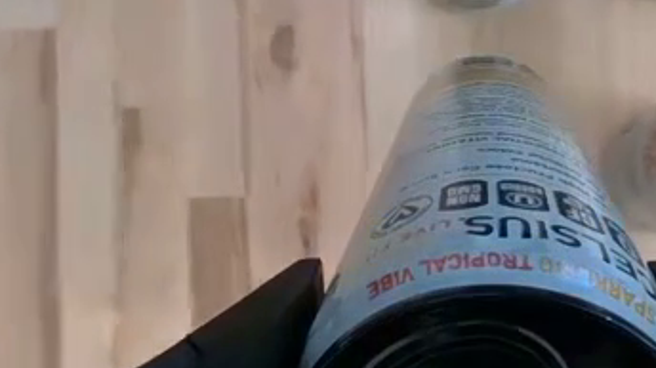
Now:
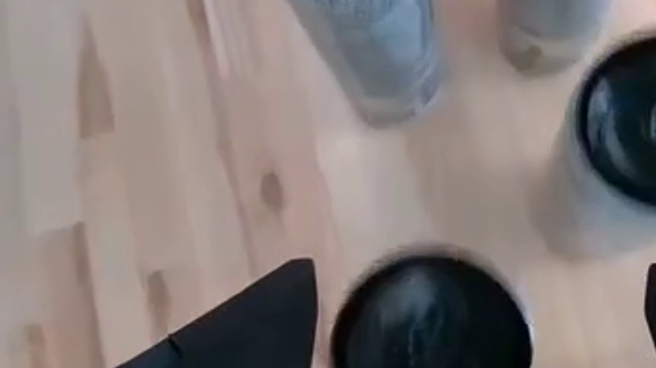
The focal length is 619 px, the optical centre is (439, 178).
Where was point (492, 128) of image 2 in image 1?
[582, 46]
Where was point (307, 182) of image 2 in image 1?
[327, 47]
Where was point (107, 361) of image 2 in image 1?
[62, 194]
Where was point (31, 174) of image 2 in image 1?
out of view
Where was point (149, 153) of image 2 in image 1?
out of view
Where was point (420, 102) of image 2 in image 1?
out of view
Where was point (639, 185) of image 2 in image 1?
out of view
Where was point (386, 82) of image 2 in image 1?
out of view
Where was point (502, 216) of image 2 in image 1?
hidden
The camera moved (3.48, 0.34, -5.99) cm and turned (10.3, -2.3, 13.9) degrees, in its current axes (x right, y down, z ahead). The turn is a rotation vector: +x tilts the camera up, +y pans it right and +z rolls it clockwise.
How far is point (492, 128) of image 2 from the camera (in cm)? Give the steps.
Same point in image 1: (582, 46)
Lens distortion: small
Corrected for the turn = (582, 46) rotated by (-10.3, 2.3, -13.9) degrees = (582, 125)
Shift in x = 582 - 492 = 90 px
Pixels from centre = 582 - 439 = 143 px
Depth = (focal length * move right - pixels from centre * move ahead) / shift = (619 * 3.48 - 143 * (-5.99)) / 90 = (2154.12 - (-856.57)) / 90 = 3010.69 / 90 = 33.5 cm
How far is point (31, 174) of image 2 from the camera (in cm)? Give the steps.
Same point in image 1: out of view, so can't triangulate
Depth ≈ 50.6 cm
